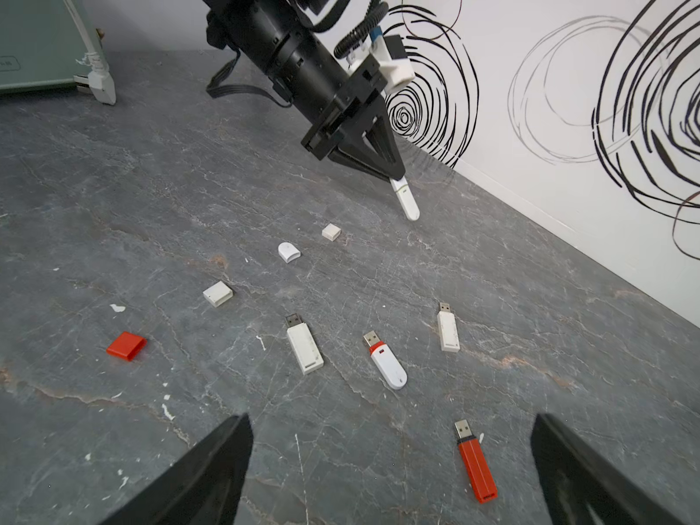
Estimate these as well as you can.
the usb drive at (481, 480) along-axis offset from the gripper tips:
7.0 centimetres.
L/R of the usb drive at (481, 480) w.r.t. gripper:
Right.
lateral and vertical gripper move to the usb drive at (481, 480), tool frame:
6.7 centimetres to the right / 15.4 centimetres down.
